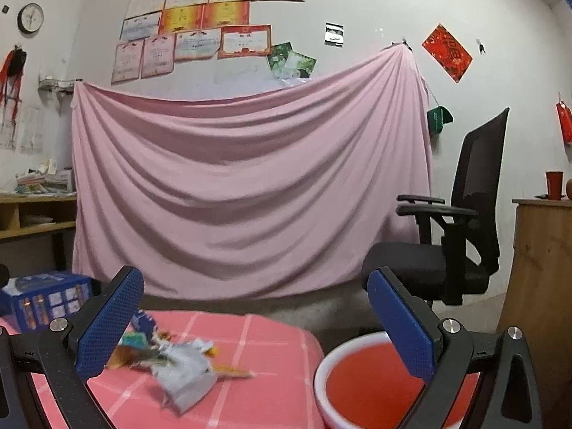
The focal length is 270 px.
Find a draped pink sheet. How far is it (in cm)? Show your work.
Pixel: (264, 195)
Edges: (240, 97), (263, 297)
Apparent size = √((263 − 240)² + (297 − 97)²) = 201 px
Real size ≈ 92.1 cm
Depth = focal length × real size ÷ apparent size = 270 × 92.1 ÷ 201 = 123.7 cm
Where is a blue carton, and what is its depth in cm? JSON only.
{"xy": [52, 289], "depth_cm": 34.0}
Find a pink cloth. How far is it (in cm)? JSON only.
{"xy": [266, 418], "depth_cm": 20.4}
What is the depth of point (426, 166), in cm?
108.3
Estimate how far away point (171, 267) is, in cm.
117.0
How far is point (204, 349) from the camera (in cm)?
34.3
